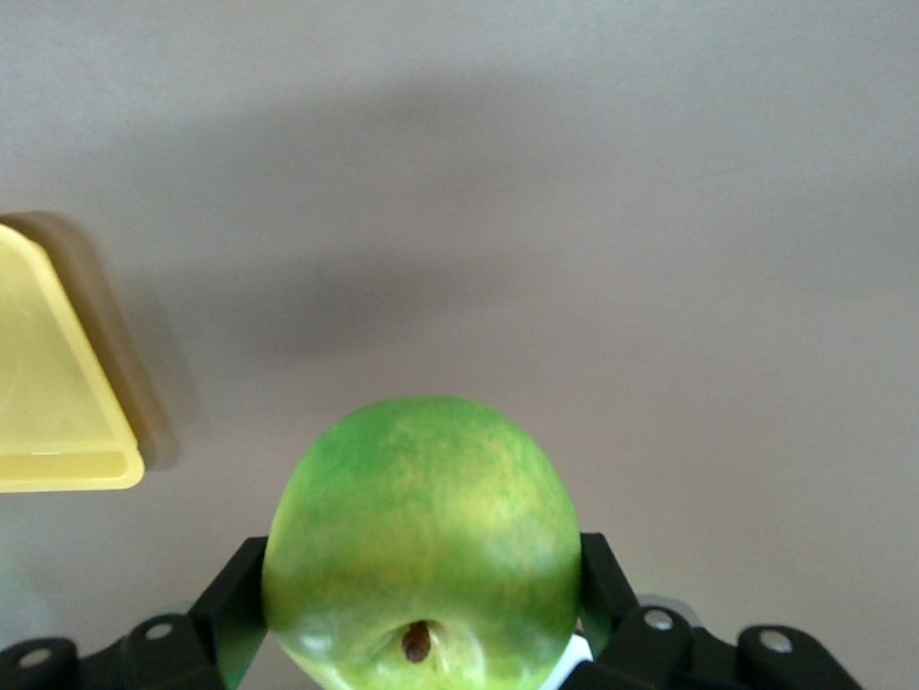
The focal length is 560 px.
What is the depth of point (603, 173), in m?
0.384
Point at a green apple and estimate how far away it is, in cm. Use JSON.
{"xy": [422, 568], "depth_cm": 11.2}
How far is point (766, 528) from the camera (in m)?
0.535
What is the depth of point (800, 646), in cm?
9.6
